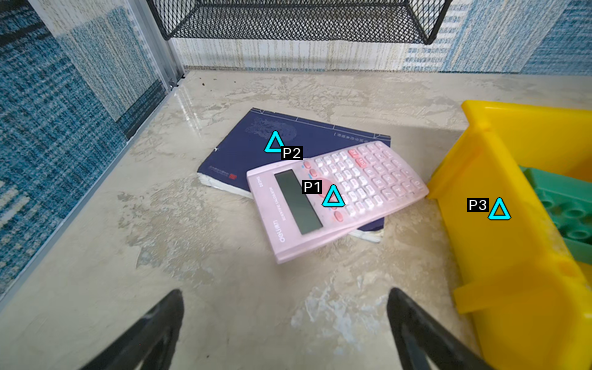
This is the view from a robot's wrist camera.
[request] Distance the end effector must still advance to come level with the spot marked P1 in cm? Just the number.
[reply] 9.2
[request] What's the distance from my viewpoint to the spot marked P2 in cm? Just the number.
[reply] 25.0
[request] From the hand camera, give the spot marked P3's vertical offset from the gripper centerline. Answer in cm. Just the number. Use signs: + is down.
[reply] -1.7
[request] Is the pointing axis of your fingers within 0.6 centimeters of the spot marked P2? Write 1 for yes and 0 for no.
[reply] 0
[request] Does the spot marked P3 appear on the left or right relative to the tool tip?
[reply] right
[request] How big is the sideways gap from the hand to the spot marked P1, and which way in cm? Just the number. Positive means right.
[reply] 4.4
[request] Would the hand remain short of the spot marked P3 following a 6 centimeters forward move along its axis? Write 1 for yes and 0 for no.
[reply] 0
